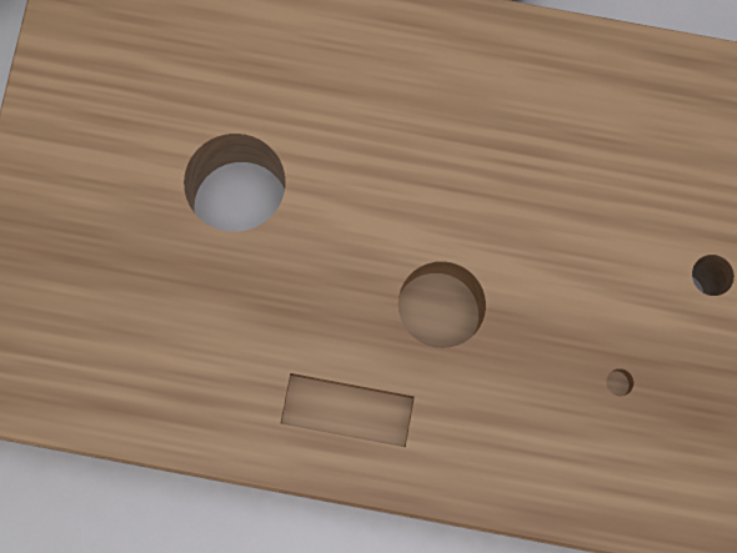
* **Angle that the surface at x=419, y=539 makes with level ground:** 0°
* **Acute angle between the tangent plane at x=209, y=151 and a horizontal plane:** 90°
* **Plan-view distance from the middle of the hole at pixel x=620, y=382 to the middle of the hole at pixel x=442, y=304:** 4.1 centimeters
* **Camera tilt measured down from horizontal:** 79°
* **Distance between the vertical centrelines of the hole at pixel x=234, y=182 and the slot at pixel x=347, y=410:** 5.5 centimeters
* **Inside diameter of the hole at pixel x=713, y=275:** 0.9 centimeters
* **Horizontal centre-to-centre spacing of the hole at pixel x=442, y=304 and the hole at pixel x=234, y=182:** 5.2 centimeters
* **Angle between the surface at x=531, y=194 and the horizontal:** 0°
